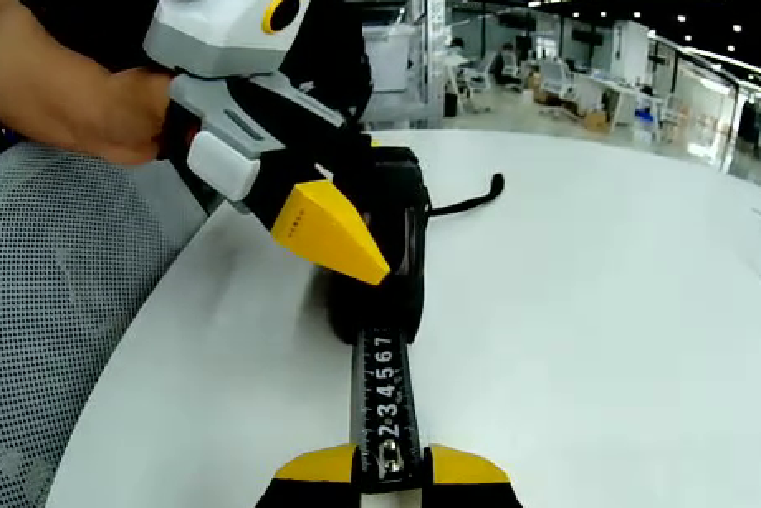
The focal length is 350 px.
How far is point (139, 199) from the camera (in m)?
0.244
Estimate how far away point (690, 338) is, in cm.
17.2
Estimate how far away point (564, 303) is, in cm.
20.4
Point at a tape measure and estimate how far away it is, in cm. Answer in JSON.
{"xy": [382, 401], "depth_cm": 14.2}
